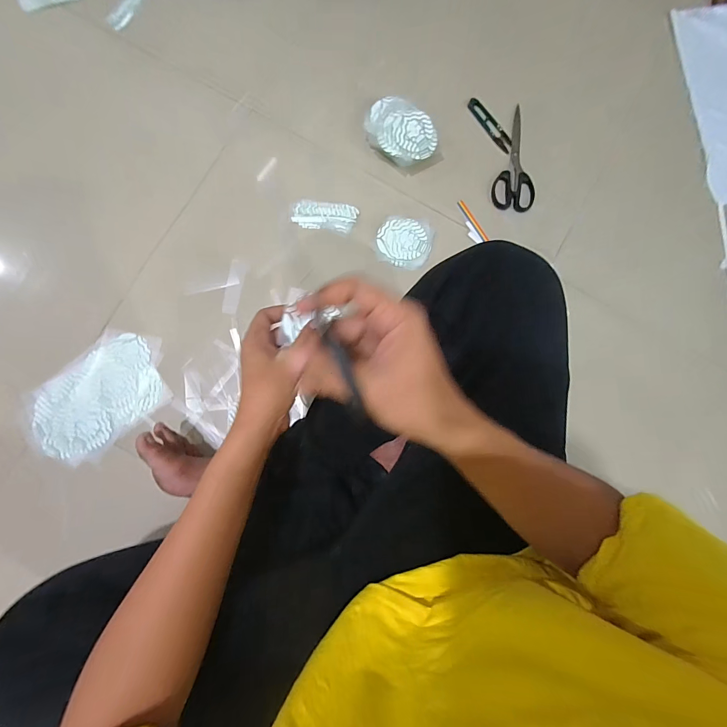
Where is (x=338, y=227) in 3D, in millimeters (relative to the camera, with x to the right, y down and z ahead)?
(-42, -231, 601)

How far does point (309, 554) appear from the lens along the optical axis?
45.6 centimetres

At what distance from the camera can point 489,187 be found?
621 millimetres

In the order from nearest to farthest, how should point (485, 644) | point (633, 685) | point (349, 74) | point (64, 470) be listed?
point (633, 685) < point (485, 644) < point (64, 470) < point (349, 74)

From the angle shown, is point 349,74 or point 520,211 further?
point 349,74

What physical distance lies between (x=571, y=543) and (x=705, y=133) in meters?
0.812

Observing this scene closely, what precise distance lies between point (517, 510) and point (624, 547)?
0.268 ft

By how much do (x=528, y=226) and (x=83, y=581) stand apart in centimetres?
79.7

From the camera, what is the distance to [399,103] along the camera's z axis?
586 millimetres

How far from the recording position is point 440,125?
632mm

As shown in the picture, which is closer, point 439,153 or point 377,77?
point 439,153

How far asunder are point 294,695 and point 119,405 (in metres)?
0.479

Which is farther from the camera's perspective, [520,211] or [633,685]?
[520,211]

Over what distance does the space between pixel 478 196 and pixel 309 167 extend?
29.7 cm

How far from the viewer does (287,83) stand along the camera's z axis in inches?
27.14

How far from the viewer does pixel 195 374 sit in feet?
1.886

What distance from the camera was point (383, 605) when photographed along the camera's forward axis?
0.343 m

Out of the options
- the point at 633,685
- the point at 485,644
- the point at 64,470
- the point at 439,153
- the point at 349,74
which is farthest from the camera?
the point at 349,74

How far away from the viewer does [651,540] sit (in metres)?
0.275

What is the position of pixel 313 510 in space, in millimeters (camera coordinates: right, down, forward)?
(-66, 194, 468)

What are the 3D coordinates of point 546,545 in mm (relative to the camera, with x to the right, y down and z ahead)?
(170, 170, 331)

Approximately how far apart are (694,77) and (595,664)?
96.7 centimetres

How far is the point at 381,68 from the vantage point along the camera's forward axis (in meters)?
0.763
